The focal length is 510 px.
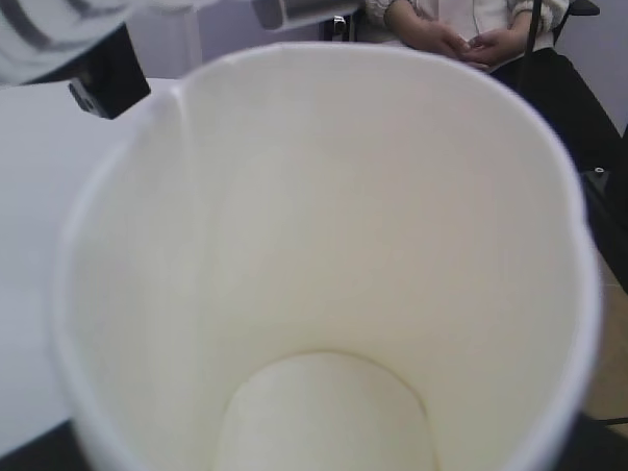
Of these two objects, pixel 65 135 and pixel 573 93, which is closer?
pixel 65 135

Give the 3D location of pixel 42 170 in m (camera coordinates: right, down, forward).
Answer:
(-0.260, -0.062, 0.492)

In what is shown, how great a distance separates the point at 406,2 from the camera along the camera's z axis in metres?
1.207

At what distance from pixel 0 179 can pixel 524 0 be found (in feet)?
3.948

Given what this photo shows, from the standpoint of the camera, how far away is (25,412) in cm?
28.0

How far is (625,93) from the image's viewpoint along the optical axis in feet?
4.849

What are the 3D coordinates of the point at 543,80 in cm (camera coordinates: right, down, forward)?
(57.1, -38.6, 127.2)

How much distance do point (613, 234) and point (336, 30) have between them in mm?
974

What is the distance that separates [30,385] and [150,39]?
894 millimetres

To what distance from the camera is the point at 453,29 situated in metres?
1.255

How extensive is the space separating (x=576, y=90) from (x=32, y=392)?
4.360ft

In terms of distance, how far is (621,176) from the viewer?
383mm

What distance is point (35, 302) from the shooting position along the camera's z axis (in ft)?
1.157

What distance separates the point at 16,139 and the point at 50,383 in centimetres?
34.7

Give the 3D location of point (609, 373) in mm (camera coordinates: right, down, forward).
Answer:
(713, 332, 1258)

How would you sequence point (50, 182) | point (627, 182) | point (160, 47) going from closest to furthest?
1. point (627, 182)
2. point (50, 182)
3. point (160, 47)

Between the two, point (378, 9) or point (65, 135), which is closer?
point (65, 135)

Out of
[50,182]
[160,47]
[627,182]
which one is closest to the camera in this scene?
[627,182]

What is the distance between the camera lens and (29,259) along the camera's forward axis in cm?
38.8

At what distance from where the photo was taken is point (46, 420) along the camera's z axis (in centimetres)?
27.7

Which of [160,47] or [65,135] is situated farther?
[160,47]

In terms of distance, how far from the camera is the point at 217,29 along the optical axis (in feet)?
3.989
